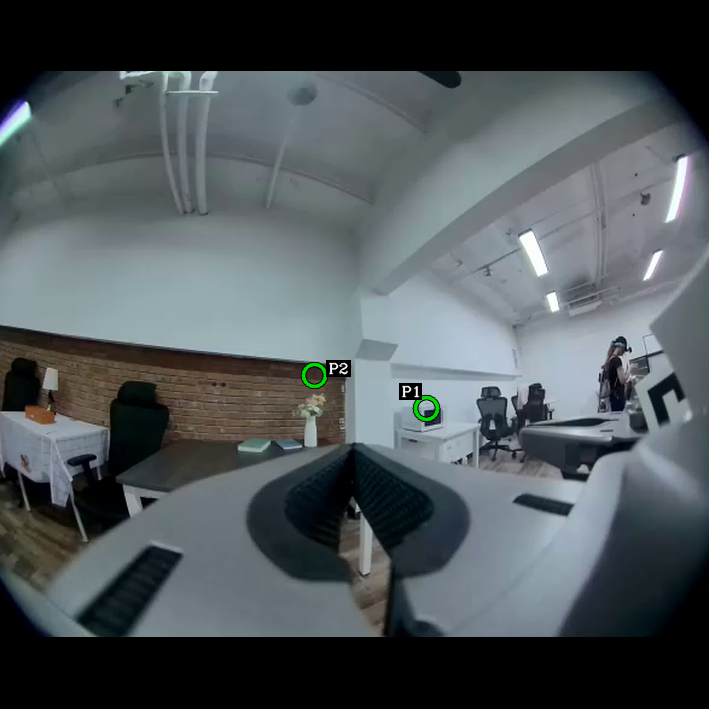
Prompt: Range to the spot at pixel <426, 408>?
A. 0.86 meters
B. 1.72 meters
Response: B

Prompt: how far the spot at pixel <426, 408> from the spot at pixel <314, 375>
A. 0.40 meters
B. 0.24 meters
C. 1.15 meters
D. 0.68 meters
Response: C

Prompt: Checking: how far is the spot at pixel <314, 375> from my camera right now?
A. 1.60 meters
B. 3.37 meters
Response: A

